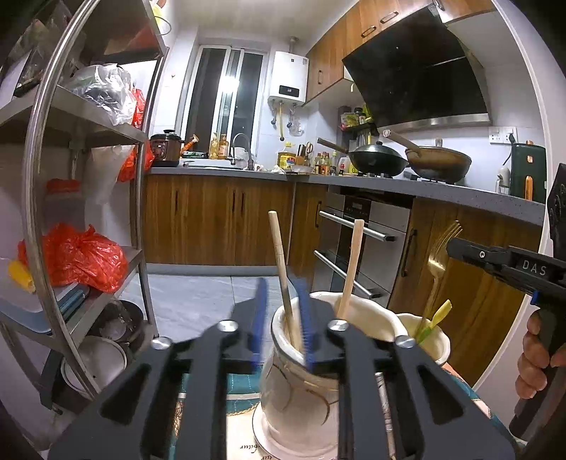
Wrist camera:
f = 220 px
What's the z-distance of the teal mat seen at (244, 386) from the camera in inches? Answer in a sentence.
It's roughly 7.8 in from the lens.
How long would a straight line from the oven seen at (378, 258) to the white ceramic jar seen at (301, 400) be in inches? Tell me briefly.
roughly 28.0 in
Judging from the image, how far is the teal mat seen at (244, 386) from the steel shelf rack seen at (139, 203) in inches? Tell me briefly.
Around 28.6 in, point to point.
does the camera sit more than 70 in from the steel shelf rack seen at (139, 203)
No.
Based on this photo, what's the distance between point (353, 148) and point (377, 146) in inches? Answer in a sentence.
It's about 28.9 in.
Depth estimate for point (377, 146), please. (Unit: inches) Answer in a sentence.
Its depth is about 40.8 in.
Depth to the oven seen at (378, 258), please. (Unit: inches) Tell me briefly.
About 28.2 in.
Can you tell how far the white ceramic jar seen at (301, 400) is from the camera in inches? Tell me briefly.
Approximately 3.6 in.
